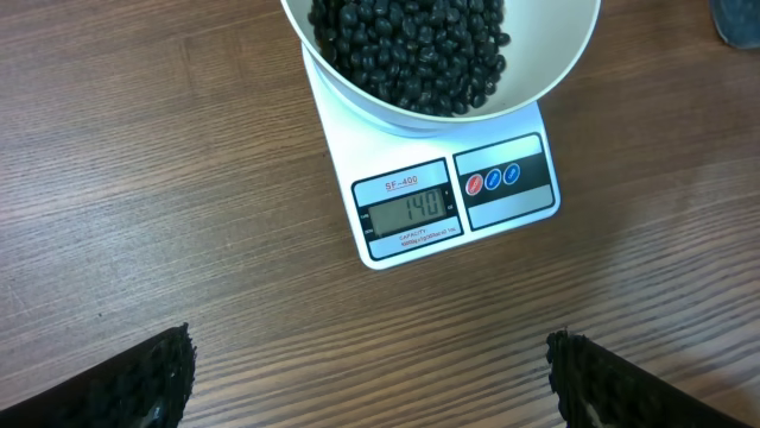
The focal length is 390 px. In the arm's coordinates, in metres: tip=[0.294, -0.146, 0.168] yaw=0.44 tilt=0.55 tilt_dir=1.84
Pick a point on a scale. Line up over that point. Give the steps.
Scale: pixel (451, 243)
Where the gripper would land: (352, 283)
Offset right in the picture ≈ 0.068 m
Offset up in the picture ≈ 0.030 m
Picture right, in the arm's axes = (cos(yaw), sin(yaw)) = (cos(0.44), sin(0.44)) = (0.905, 0.426)
Picture up, in the arm's axes = (-sin(yaw), cos(yaw)) = (-0.426, 0.905)
Move = offset right · picture right + offset up · picture up = 0.068 · (0.905, 0.426) + 0.030 · (-0.426, 0.905) = (0.049, 0.056) m
Goal = tip + move = (0.294, -0.146) + (0.049, 0.056) = (0.343, -0.090) m
Length of the move = √(0.049² + 0.056²) = 0.074 m
Lined up to begin with (within 0.02 m)? 0.074 ≥ 0.02, so no
